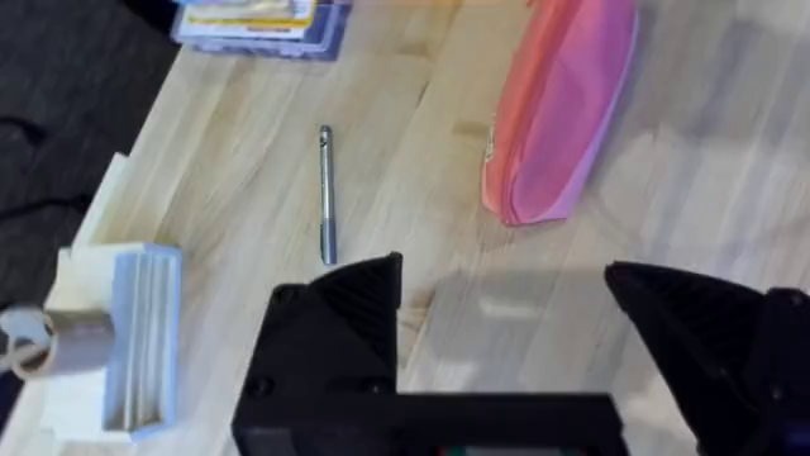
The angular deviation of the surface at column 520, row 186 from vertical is 21°.
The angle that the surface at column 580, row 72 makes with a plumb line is 42°.
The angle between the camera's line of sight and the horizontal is 71°.
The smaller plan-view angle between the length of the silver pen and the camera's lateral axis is 87°.
